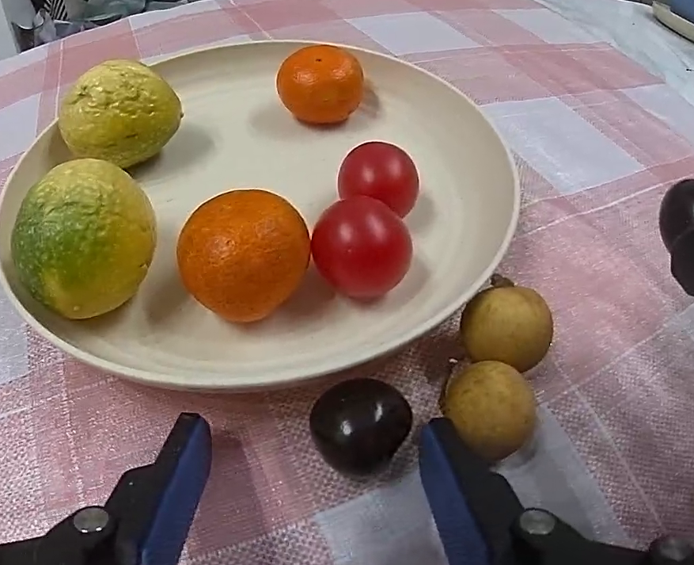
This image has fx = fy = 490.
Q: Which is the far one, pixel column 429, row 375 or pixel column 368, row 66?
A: Pixel column 368, row 66.
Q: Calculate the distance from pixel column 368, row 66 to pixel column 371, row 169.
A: Approximately 3.8 inches.
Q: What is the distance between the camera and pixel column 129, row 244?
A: Approximately 5.0 inches.
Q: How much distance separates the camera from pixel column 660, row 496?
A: Approximately 4.6 inches.
